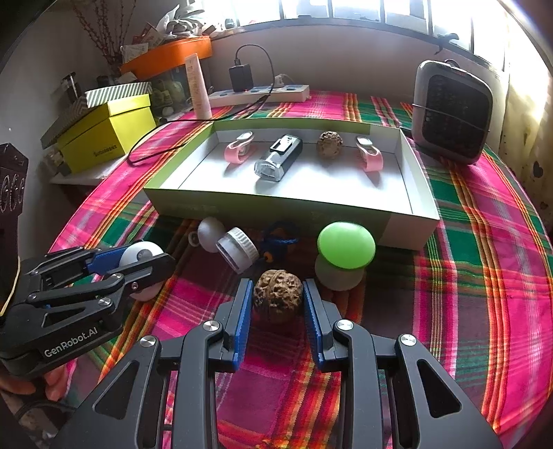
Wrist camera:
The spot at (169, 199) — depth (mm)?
Approx. 167 mm.
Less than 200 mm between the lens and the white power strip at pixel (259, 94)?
No.
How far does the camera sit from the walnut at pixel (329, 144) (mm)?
Approx. 199 mm.
